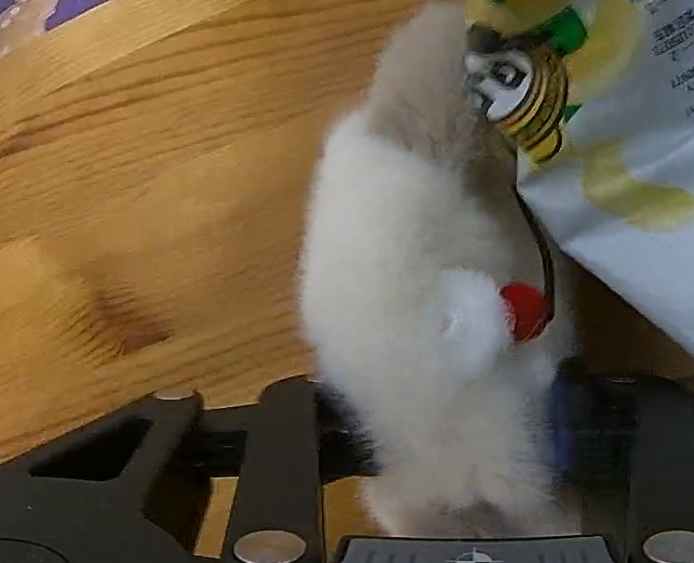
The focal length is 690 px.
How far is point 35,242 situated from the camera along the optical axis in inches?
7.74

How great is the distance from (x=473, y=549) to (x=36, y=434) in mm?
155

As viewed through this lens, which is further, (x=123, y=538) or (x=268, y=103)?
(x=268, y=103)

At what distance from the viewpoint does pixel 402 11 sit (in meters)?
0.20

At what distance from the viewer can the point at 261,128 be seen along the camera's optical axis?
0.637 feet

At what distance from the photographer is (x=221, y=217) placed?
189 millimetres

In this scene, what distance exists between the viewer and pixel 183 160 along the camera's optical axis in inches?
7.70

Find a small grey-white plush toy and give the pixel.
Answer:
(422, 242)

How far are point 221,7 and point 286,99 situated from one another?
44mm

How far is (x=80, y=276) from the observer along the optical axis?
0.19 meters

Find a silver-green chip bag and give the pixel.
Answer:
[655, 93]

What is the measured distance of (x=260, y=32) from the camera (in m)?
0.20

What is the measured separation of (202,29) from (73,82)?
0.05m

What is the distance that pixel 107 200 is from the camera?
7.72 inches

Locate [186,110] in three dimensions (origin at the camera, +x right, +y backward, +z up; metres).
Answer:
(-0.049, -0.200, 0.050)

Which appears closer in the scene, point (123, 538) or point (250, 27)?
point (123, 538)

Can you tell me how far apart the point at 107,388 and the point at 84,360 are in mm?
11

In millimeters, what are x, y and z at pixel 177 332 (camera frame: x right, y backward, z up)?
(-46, -183, -14)
